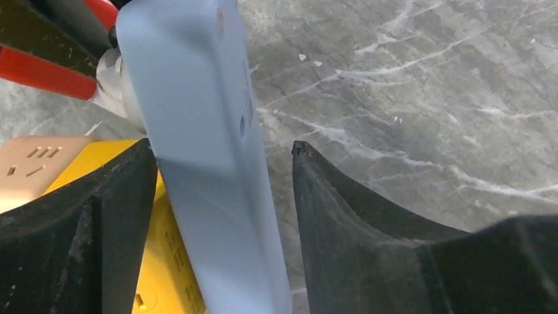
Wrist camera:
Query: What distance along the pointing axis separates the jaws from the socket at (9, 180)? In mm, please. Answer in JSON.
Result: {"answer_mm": 6}
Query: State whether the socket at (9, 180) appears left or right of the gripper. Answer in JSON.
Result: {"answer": "left"}
